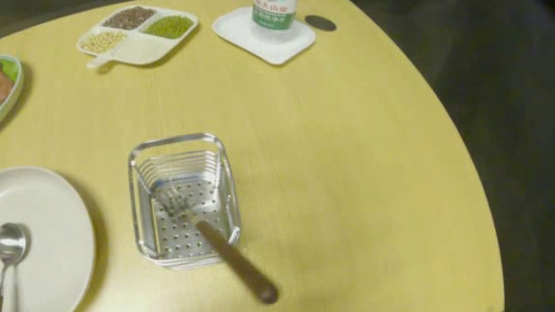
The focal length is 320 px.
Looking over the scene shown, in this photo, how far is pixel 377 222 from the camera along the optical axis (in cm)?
35.4

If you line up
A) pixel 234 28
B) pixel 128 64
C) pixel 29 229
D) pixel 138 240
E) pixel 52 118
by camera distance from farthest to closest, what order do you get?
pixel 234 28, pixel 128 64, pixel 52 118, pixel 29 229, pixel 138 240

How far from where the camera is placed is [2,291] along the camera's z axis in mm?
192

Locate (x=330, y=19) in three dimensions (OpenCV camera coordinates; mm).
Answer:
(127, -318, 579)

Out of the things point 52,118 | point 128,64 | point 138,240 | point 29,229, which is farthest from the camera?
point 128,64

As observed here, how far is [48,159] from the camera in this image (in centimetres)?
30.8

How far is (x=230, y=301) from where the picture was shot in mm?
269

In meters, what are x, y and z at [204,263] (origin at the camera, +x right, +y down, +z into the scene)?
(-0.063, 0.110, 0.262)

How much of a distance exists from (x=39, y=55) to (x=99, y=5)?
255mm

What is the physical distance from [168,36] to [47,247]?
1.264 feet

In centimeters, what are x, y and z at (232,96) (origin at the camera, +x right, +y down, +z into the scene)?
(-5.3, -8.9, 40.5)

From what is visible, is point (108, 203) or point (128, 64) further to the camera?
point (128, 64)

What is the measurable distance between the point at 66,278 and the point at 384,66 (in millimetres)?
594

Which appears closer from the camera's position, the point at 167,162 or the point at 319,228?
the point at 167,162

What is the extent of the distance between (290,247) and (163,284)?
13.7 cm

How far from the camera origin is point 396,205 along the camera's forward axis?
37.5 cm

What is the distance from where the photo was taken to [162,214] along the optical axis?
0.292 m

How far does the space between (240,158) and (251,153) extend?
1.5 cm

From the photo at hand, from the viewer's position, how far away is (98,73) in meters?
0.395

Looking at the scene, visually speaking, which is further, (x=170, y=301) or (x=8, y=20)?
(x=8, y=20)

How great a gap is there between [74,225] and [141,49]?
308 mm

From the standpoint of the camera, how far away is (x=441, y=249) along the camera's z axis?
0.363m

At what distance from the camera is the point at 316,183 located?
36.1 centimetres
